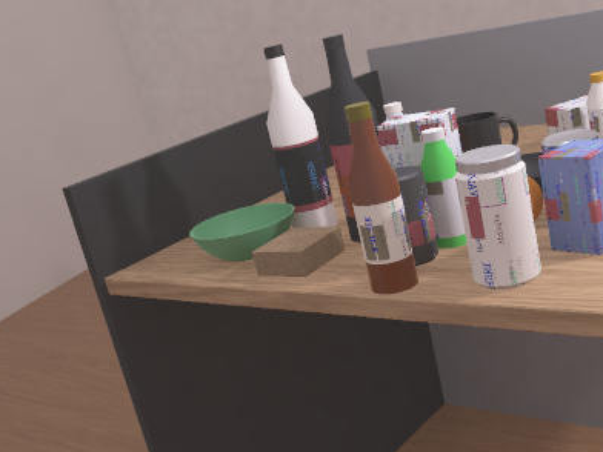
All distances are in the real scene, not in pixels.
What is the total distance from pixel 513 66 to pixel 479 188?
3.003ft

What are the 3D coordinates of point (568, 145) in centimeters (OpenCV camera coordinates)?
(32.9, -9.9, 102.5)

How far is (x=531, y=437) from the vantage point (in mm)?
1950

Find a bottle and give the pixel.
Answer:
(442, 189)

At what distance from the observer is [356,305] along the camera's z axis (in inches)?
41.34

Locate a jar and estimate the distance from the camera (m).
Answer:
(497, 216), 0.923 m

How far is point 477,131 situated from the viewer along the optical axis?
143.5 centimetres

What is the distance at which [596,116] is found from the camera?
1.378m

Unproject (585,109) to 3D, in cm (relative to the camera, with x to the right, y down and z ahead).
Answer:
(49.2, -20.0, 144.2)

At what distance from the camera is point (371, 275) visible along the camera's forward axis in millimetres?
1031

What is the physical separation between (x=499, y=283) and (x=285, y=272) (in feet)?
1.115

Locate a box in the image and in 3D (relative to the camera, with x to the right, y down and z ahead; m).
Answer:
(586,196), at (0.334, -0.035, 0.970)

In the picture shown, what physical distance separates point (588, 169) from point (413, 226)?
0.231 m

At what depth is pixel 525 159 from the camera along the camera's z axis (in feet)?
4.466

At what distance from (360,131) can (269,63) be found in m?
0.376

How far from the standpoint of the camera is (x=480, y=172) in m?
0.917

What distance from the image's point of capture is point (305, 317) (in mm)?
1776
